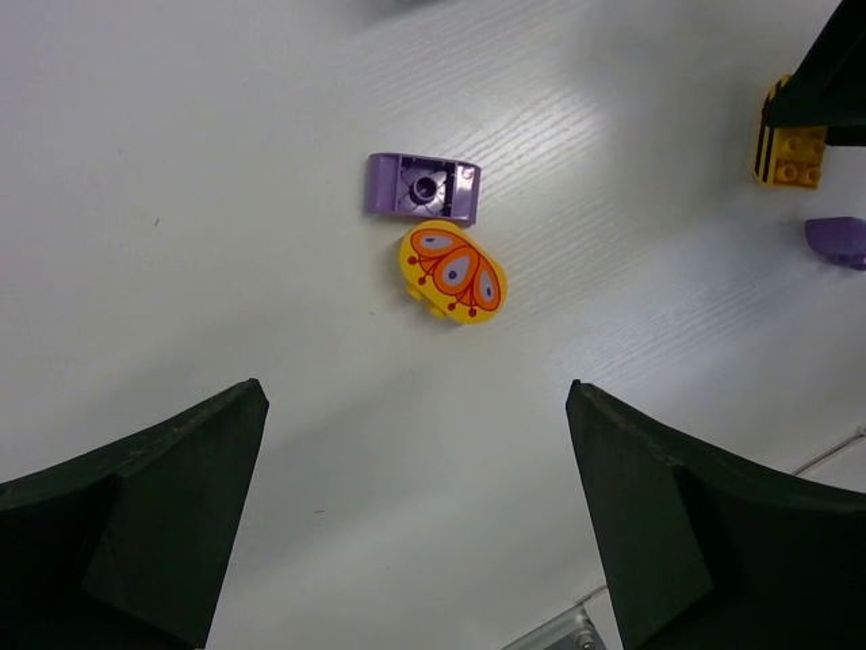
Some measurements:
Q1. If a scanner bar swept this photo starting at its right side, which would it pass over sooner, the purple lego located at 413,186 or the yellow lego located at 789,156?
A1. the yellow lego

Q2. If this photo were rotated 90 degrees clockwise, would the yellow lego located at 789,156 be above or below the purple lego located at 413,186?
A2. below

